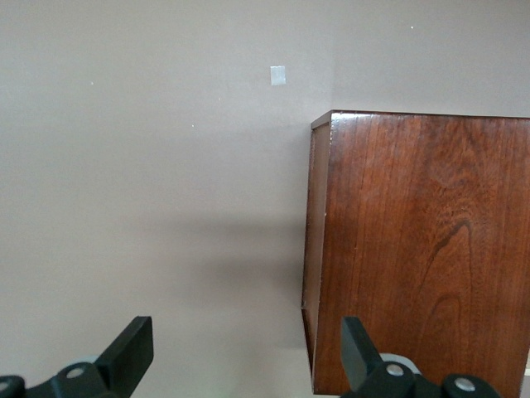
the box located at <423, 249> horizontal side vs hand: Right
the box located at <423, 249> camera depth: 361mm
